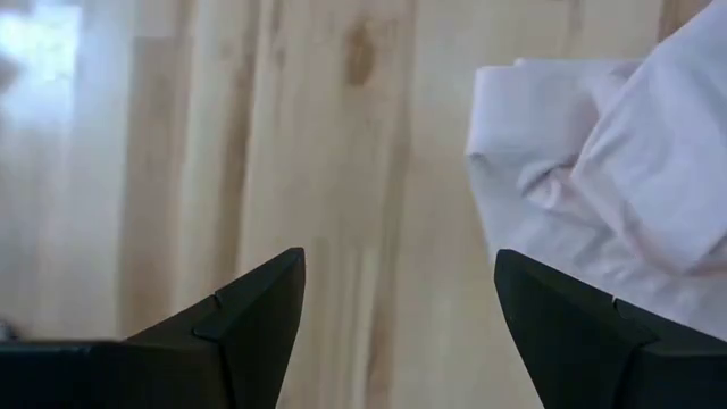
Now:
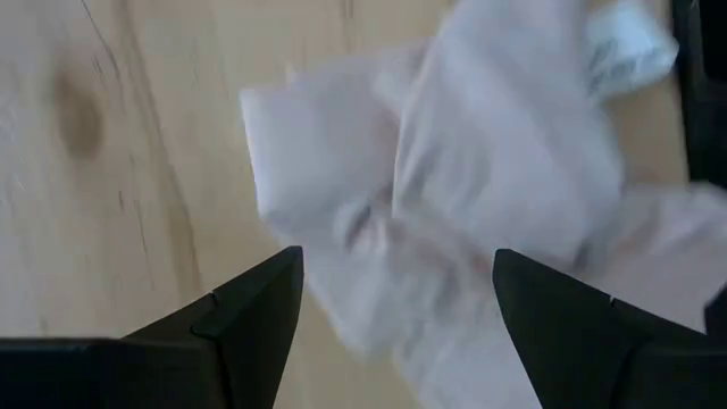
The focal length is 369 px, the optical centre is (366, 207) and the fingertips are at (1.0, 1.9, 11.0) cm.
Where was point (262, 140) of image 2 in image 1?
[487, 103]
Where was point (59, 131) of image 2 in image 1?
[344, 68]
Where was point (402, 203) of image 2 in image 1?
[581, 172]
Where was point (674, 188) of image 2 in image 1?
out of view
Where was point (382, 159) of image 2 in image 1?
[573, 137]
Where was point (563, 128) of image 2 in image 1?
out of view
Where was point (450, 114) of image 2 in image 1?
[646, 114]
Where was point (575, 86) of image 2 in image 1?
out of view
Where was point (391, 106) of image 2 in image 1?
[595, 100]
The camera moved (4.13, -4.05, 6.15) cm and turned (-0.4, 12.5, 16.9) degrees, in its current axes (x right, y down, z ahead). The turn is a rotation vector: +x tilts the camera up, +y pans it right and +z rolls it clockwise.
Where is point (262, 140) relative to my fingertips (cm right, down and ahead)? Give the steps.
Same point in image 1: (487, 103)
Lens distortion: small
Corrected for the turn = (487, 103) rotated by (0.4, -12.5, -16.9) degrees = (370, 86)
Disparity in x = 370 - 262 = 108 px
Pixels from centre = 370 - 366 = 4 px
Depth = (focal length · move right - pixels from centre · move ahead) / disparity = (369 · 4.13 - 4 · 6.15) / 108 = (1523.97 - 24.6) / 108 = 1499.37 / 108 = 13.9 cm
Right of the camera = (x - centre x) · depth / focal length = (262 - 366) · 13.9 / 369 = -3.9 cm
Down from the camera = (y - centre y) · depth / focal length = (140 - 207) · 13.9 / 369 = -2.5 cm
Offset = (right, down, depth) - fingertips = (-3.9, -2.5, 13.9) - (1.0, 1.9, 11.0) = (-4.9, -4.4, 2.9) cm
Between the fingers? no
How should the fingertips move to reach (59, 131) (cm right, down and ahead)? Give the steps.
Same point in image 1: (344, 68)
Lens distortion: small
Corrected for the turn = (344, 68) rotated by (0.4, -12.5, -16.9) degrees = (219, 83)
Disparity in x = 219 - 59 = 160 px
Pixels from centre = 219 - 366 = -147 px
Depth = (focal length · move right - pixels from centre · move ahead) / disparity = (369 · 4.13 - (-147) · 6.15) / 160 = (1523.97 - (-904.05)) / 160 = 2428.02 / 160 = 15.2 cm
Right of the camera ≈ -12.8 cm
Down from the camera ≈ -3.2 cm
Offset = (right, down, depth) - fingertips = (-12.8, -3.2, 15.2) - (1.0, 1.9, 11.0) = (-13.8, -5.1, 4.2) cm
Between the fingers? no
